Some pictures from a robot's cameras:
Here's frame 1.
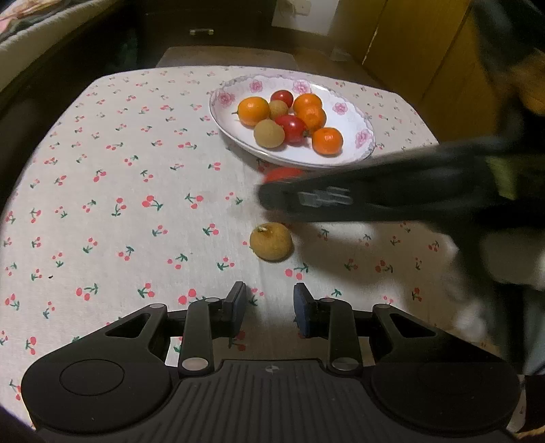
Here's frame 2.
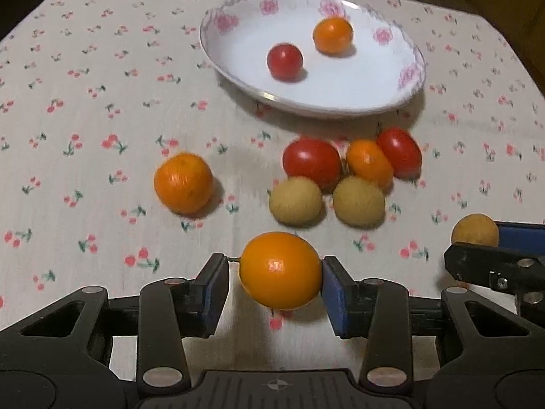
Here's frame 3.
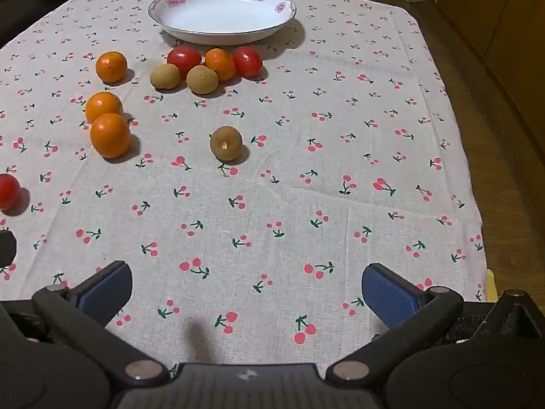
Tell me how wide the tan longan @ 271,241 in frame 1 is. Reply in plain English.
Just about 1.2 inches.
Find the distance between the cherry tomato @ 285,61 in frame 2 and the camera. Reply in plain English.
About 11.2 inches.
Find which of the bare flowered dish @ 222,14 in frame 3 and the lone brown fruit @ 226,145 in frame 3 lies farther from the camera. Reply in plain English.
The bare flowered dish is deeper.
